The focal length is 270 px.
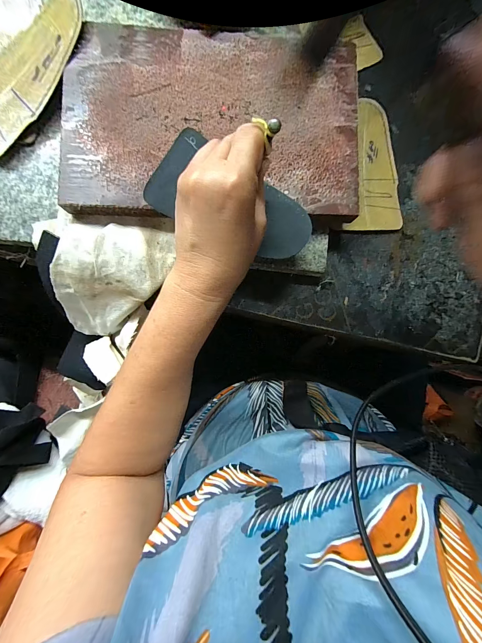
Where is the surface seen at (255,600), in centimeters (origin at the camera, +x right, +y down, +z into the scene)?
(0.8, 16.5, 15.8)

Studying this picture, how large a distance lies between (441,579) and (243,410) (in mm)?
231

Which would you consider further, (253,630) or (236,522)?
(236,522)

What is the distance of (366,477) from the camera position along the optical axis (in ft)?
0.768

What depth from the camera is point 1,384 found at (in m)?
0.468

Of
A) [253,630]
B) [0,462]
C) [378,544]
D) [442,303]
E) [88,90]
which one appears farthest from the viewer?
[0,462]

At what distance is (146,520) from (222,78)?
0.404 metres

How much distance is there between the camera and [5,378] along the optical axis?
468 mm

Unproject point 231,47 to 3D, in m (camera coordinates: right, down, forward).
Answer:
(-0.009, -0.267, 0.262)

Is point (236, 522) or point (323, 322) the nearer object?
point (236, 522)

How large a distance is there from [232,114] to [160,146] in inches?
3.01

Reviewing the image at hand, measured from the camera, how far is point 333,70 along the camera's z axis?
10.54 inches

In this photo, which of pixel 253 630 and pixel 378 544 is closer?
pixel 253 630

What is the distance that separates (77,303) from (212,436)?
0.225 meters

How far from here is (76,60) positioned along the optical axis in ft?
0.827

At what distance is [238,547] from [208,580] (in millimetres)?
28

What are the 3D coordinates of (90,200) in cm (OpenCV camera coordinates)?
(-13.7, -11.0, 24.4)

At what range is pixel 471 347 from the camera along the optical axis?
29.8 cm

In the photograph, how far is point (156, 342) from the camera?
0.215m

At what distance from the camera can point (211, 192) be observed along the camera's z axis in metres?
0.171

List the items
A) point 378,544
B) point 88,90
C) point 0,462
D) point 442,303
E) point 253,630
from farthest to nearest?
point 0,462
point 442,303
point 88,90
point 378,544
point 253,630

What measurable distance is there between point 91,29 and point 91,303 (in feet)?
0.856

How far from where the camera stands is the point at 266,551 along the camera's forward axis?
182 mm
